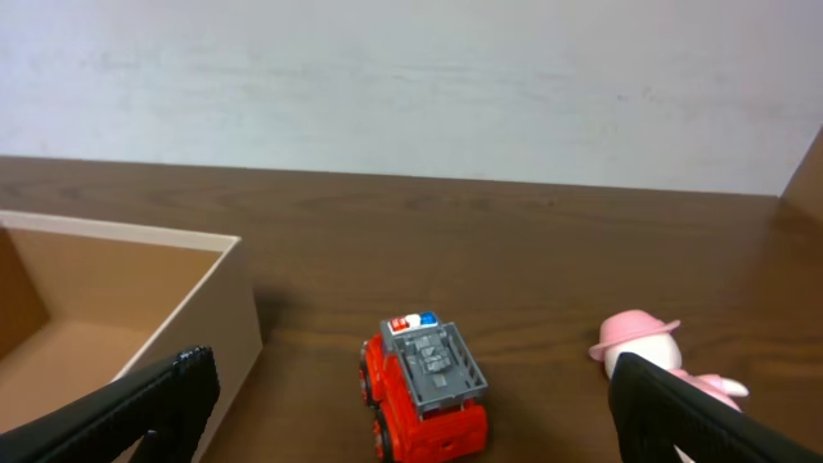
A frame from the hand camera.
In the wrist camera image, the vertical offset of the red toy fire truck seen at x=425, y=385 from the gripper's pointing line is 9.9 cm down.
The box seen at x=144, y=290 is at a depth of 31.2 cm.
The hat seen at x=630, y=326 lies ahead of the gripper tips, along the gripper axis, by 17.2 cm.
With respect to the gripper tips, the lateral displacement of the red toy fire truck seen at x=425, y=385 is 0.9 cm to the right.
The red toy fire truck seen at x=425, y=385 lies ahead of the gripper tips, along the gripper axis, by 9.9 cm.
In this image, the box seen at x=144, y=290 sits on the gripper's left.
